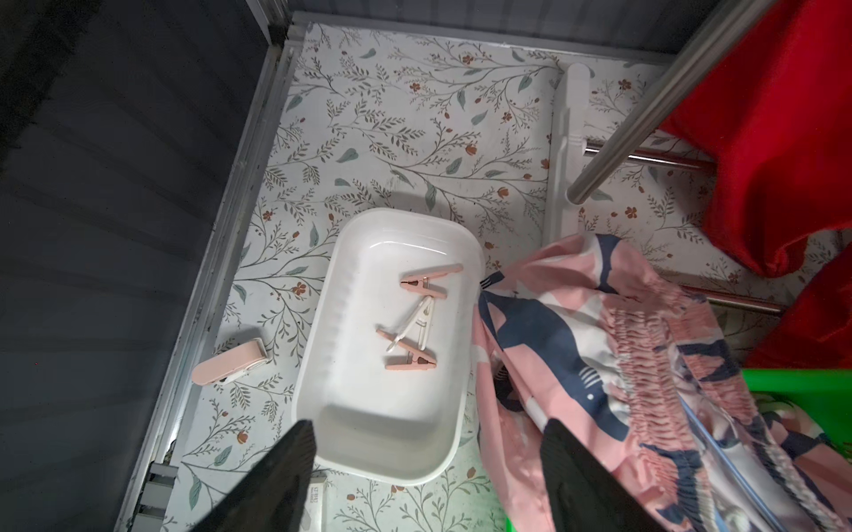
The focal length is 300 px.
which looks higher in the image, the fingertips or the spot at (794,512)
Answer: The fingertips.
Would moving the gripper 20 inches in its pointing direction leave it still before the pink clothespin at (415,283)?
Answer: No.
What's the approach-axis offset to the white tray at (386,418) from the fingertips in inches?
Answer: About 6.4 inches.
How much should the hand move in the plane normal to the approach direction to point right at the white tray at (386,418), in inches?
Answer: Left by 1.7 inches, down by 8.1 inches.
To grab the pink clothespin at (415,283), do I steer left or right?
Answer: Left.
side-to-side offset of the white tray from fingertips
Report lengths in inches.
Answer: Left by 1.7 inches.
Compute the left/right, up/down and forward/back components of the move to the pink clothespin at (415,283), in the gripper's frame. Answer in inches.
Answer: Left by 0.5 inches, down by 3.8 inches, forward by 10.1 inches.
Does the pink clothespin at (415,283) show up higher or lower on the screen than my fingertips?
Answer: Higher.
